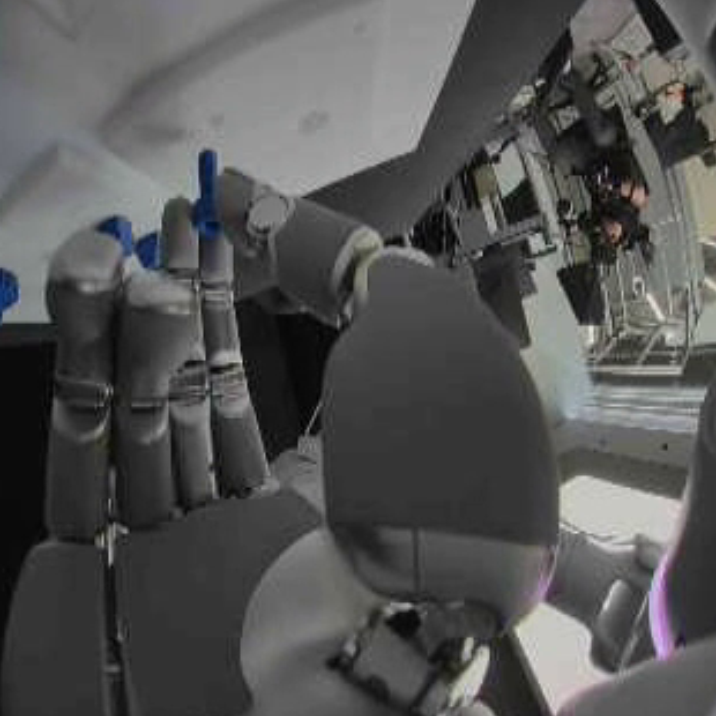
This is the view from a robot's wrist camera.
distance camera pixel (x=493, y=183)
1.208 m

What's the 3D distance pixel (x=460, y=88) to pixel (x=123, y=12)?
0.192 m

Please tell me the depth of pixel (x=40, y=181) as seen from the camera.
0.070 m

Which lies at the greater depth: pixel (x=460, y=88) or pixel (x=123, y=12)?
Pixel (x=460, y=88)

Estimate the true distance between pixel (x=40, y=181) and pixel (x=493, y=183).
1.443 m

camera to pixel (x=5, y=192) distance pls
0.063 m

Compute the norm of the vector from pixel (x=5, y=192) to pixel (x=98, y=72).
0.070 m

